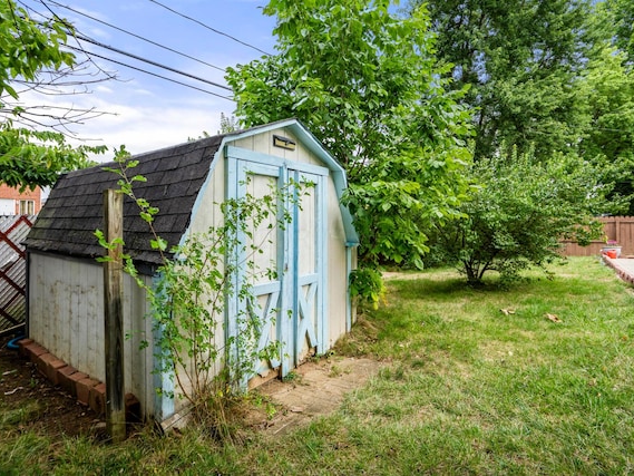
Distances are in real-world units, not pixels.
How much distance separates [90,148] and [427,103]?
13.5 ft

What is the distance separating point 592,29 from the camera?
16575 millimetres

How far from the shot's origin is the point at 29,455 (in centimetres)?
244

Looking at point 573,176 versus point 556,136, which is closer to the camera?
point 573,176

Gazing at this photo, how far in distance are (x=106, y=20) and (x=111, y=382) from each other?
6316 millimetres

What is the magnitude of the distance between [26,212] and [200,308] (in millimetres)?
20892

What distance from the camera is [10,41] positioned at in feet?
6.96

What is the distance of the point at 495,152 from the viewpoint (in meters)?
17.3

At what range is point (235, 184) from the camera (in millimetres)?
3336

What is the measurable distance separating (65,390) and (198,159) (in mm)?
2527

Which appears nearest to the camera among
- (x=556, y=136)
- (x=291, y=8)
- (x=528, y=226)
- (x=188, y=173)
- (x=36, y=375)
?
(x=188, y=173)

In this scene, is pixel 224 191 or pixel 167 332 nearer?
pixel 167 332

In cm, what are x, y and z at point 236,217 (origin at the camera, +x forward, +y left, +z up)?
(302, 62, 16)

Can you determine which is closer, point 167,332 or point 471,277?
point 167,332

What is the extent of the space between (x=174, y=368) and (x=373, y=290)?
308 cm

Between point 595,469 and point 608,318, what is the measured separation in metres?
4.18

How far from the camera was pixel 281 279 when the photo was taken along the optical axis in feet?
12.8

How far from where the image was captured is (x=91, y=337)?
340 centimetres

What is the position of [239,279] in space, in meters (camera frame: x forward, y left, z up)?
(3.37, 0.68, -0.36)

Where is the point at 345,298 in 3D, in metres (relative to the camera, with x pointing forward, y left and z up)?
(5.27, -0.38, -0.80)

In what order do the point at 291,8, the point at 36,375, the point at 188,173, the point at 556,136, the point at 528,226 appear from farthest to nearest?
the point at 556,136, the point at 528,226, the point at 291,8, the point at 36,375, the point at 188,173

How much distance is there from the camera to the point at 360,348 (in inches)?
194

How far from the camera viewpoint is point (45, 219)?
15.6ft
